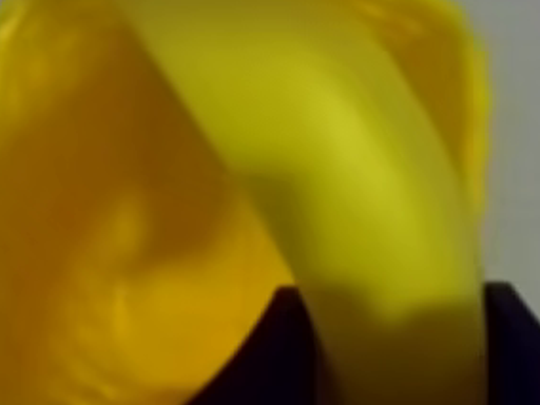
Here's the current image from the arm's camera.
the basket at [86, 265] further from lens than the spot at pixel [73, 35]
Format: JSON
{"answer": true}
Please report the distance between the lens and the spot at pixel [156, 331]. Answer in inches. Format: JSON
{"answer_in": 13.9}
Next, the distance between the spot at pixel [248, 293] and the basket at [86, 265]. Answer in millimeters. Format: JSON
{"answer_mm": 78}
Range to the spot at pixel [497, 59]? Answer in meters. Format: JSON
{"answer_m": 0.351}
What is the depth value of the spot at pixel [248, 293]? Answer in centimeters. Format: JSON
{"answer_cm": 34.5}
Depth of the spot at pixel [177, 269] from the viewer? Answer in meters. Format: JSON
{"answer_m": 0.352}
